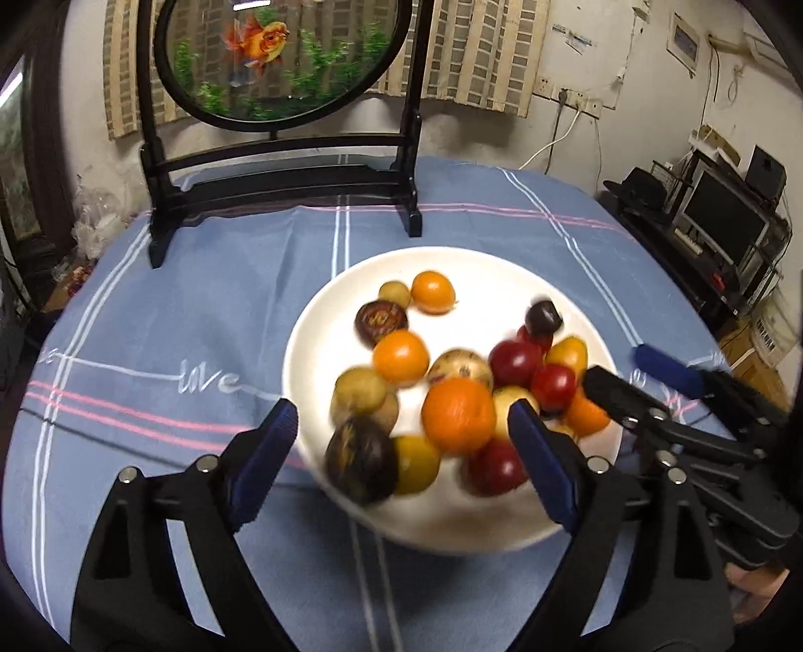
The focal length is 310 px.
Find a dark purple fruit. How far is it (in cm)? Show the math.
Position in the image: (380, 318)
Endpoints: (357, 332), (402, 307)
Size in pixels = sqrt((402 - 357)**2 + (332 - 307)**2) = 51 px
Physical size ~ 3.9 cm
Depth = focal length * physical size / size in pixels = 310 * 3.9 / 51 = 23.7 cm
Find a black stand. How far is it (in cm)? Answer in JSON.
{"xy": [176, 207], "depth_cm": 31.9}
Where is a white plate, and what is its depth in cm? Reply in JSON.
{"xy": [441, 519], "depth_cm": 15.1}
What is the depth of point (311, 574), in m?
0.126
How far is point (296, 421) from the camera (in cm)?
11.1
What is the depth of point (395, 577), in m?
0.131
